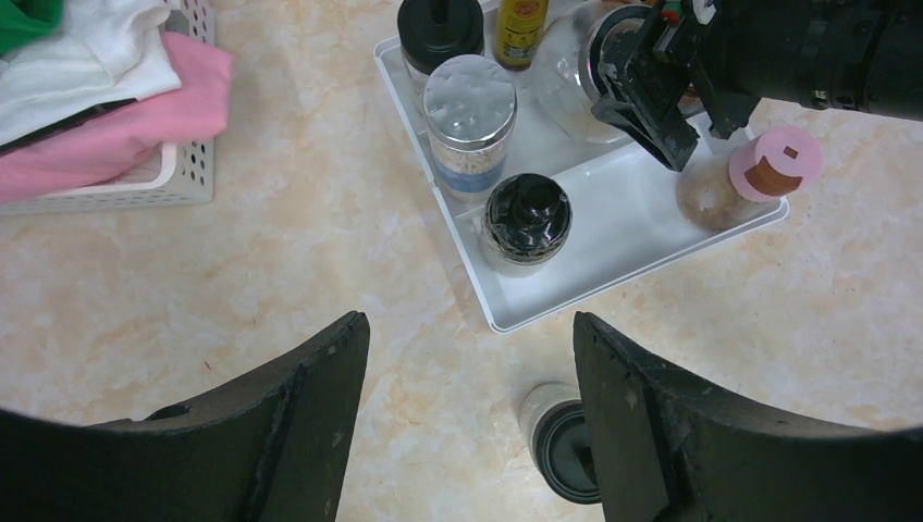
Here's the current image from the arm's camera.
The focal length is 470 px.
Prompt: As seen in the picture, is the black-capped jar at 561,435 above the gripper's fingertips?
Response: Nope.

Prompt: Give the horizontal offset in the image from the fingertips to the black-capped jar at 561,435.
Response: Probably 2.3 inches to the right.

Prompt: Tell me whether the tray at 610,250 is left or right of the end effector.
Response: Right, no doubt.

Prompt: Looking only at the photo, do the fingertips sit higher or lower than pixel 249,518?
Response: The fingertips are higher in the photo.

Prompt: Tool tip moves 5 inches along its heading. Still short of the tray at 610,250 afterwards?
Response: yep

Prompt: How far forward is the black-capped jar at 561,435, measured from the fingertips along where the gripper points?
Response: Something like 1.1 inches.

